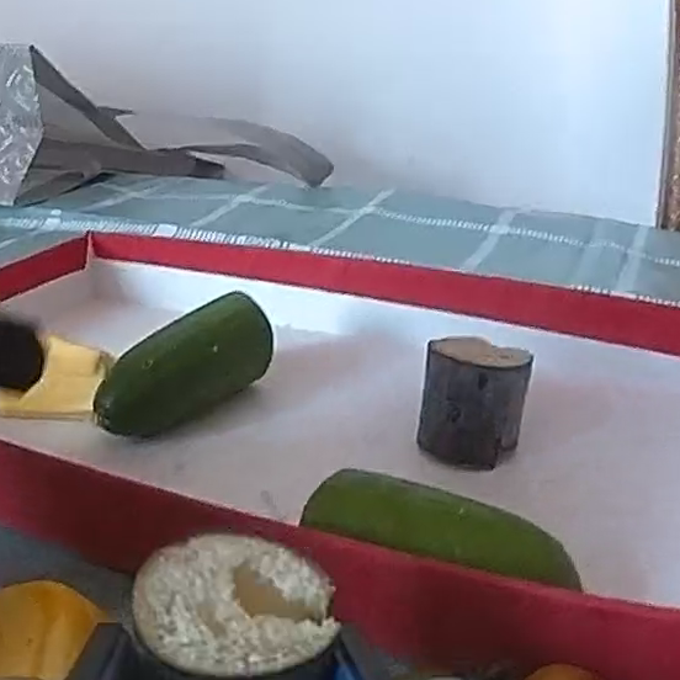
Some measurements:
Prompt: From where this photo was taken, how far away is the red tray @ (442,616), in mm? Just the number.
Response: 196

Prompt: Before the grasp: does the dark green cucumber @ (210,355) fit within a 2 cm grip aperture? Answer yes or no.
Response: no

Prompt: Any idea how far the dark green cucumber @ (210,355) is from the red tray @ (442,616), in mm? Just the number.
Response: 152

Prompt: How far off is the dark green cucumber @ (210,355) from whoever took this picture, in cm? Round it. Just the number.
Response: 32

